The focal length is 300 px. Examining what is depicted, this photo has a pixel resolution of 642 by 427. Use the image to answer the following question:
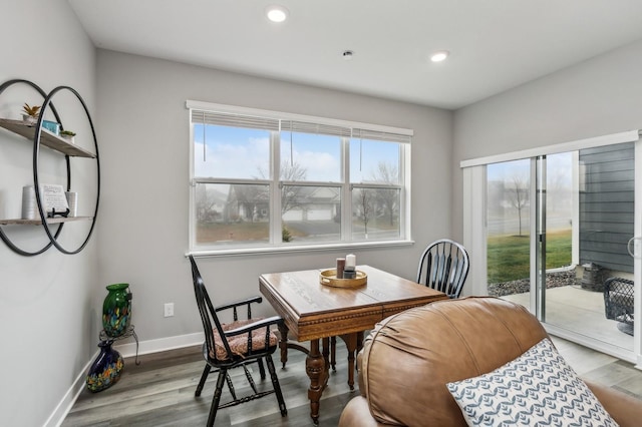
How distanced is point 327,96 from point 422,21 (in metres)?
1.39

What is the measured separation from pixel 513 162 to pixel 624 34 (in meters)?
1.41

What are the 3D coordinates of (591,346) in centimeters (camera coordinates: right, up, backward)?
(257, -126, -282)

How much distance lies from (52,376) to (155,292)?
989 mm

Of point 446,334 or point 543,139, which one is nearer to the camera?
point 446,334

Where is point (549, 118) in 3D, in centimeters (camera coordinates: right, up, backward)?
(237, 99, -309)

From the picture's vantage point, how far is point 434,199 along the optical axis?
161 inches

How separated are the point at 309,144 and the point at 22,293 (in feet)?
8.60

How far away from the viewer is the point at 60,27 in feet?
6.20

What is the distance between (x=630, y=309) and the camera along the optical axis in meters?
2.61

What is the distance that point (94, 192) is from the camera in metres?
2.43

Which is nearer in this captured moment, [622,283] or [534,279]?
[622,283]

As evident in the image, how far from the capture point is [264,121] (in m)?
3.13

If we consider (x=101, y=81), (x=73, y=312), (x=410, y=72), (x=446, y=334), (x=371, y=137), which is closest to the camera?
(x=446, y=334)

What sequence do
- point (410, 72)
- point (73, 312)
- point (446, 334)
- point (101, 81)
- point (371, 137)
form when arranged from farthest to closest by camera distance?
point (371, 137) > point (410, 72) > point (101, 81) > point (73, 312) > point (446, 334)

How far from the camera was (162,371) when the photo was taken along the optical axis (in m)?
2.41

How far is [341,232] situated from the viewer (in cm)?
357

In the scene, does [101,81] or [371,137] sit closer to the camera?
[101,81]

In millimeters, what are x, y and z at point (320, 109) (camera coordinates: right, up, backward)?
(-6, 1182, -3381)

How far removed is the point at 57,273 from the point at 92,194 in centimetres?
79

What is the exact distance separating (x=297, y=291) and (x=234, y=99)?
206cm

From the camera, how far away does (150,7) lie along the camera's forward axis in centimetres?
205

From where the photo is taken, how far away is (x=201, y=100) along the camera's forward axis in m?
2.87
